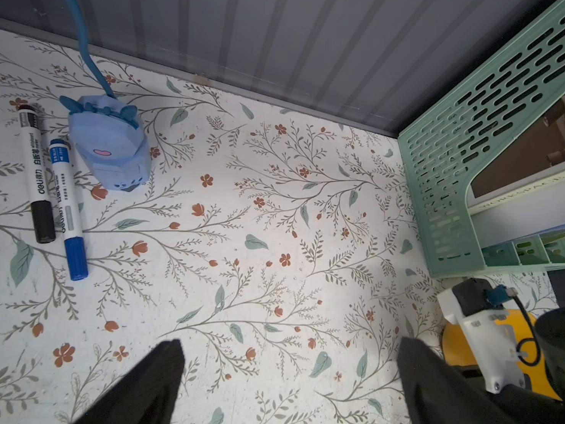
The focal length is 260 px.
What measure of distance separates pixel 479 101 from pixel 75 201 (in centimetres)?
51.2

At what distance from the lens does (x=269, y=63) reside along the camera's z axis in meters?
0.384

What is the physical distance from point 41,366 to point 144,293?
9.1 cm

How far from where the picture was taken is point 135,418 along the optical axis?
0.071 metres

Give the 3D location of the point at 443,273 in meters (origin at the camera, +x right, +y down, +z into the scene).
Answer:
(0.249, 0.089, 0.395)

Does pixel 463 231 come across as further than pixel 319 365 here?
Yes

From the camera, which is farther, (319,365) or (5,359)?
(319,365)

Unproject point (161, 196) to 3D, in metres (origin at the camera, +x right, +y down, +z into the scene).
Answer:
(-0.143, -0.017, 0.307)

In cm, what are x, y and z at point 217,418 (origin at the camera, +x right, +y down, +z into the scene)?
(-6.4, 19.1, 26.0)

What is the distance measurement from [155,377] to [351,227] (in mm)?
343

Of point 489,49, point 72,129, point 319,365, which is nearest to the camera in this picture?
point 72,129

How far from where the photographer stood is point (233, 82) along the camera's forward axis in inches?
16.37

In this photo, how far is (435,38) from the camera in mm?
344

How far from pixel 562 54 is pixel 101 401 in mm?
455

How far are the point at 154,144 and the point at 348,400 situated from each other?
1.228 ft

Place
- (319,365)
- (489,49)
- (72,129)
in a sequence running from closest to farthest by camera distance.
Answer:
(72,129), (319,365), (489,49)

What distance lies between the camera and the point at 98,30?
0.344 metres

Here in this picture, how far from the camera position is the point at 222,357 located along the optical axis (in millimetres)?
278

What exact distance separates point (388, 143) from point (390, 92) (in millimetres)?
87

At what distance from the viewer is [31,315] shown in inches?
9.30

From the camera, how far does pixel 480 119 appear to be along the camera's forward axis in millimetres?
350

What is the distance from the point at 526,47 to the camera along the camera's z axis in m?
0.302

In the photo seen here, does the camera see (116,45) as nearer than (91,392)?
No
